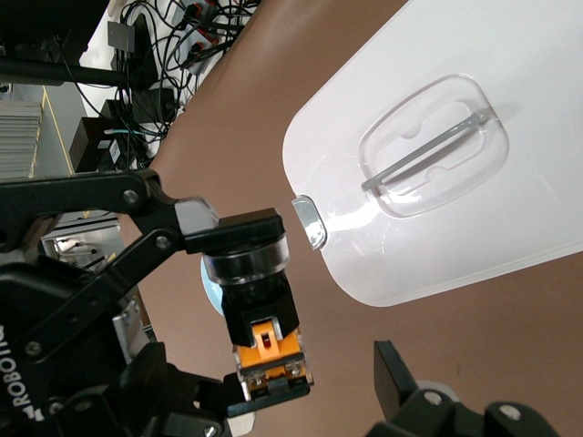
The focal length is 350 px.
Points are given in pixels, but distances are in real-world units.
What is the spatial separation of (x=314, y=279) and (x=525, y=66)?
1.520 feet

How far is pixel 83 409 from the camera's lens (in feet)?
0.332

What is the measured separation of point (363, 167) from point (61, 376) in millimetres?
298

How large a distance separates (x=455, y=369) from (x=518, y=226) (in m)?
0.295

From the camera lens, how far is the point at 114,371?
120 millimetres

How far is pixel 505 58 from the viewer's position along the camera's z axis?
25.3 cm

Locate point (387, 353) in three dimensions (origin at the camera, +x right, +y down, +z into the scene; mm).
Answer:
(35, 51, 133)

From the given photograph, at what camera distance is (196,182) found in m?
0.865

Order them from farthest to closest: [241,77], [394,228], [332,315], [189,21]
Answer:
[189,21] → [241,77] → [332,315] → [394,228]

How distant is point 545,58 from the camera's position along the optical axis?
9.29 inches

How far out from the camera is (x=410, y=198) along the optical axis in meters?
0.324

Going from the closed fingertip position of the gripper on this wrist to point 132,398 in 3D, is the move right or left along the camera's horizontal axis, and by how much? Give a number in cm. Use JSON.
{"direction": "left", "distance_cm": 4.4}

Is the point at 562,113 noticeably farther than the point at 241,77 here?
No

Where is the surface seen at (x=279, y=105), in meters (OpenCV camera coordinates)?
(-0.026, -0.205, 0.627)

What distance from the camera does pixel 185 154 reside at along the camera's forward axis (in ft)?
2.892

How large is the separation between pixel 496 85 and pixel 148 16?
0.901 meters

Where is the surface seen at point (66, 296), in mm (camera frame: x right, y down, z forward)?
(-73, 24, 111)

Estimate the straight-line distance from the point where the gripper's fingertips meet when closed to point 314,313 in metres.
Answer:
0.503

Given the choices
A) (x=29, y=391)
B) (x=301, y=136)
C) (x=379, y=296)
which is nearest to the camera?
(x=29, y=391)

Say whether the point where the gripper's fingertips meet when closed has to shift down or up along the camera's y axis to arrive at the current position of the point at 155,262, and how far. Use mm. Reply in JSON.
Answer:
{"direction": "up", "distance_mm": 46}

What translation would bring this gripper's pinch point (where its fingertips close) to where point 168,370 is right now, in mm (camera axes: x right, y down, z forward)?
(-45, 7, -9)

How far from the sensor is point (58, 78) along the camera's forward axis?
859mm

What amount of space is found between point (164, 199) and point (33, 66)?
0.962 metres

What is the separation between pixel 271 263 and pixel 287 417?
2.516 feet

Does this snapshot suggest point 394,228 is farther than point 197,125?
No

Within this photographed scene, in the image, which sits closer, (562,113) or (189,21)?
(562,113)

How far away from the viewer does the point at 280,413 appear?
78.2 centimetres
